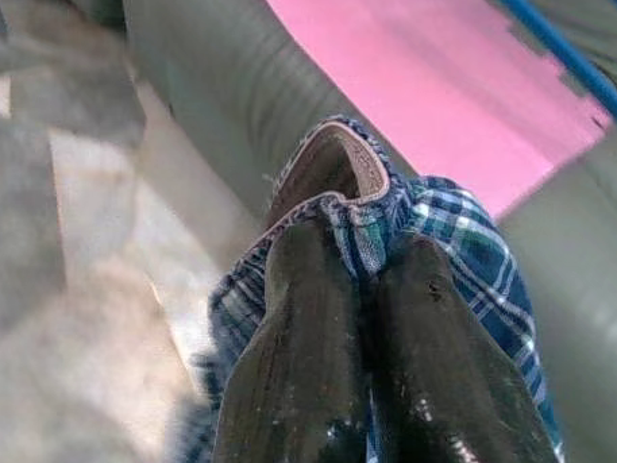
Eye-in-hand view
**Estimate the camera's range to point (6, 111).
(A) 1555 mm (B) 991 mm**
(B) 991 mm

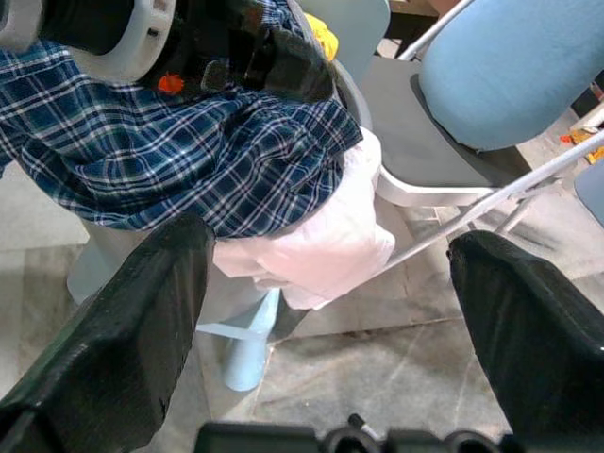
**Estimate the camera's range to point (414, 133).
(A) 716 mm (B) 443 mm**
(A) 716 mm

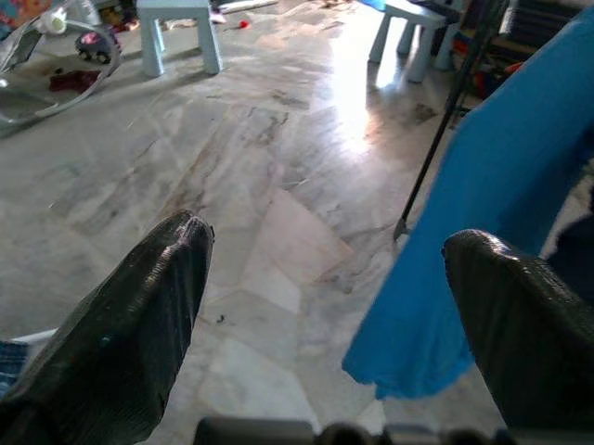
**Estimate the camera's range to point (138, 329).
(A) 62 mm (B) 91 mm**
(A) 62 mm

